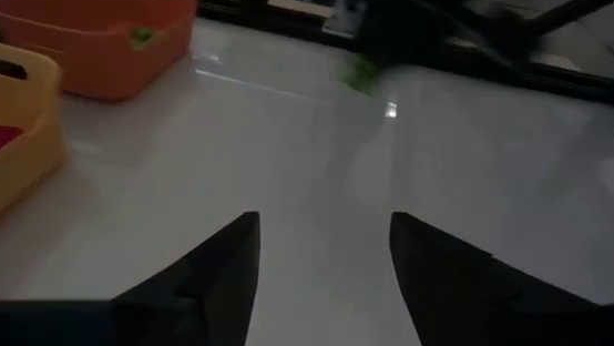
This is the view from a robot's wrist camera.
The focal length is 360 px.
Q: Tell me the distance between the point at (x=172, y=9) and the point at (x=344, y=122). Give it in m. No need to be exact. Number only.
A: 0.27
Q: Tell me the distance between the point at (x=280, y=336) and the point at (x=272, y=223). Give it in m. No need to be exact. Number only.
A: 0.09
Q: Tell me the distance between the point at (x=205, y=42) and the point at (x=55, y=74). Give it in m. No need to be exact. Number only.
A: 0.27
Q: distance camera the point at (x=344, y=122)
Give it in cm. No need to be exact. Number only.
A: 41
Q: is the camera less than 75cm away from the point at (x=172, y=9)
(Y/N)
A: Y
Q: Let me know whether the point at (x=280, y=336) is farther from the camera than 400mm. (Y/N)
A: N
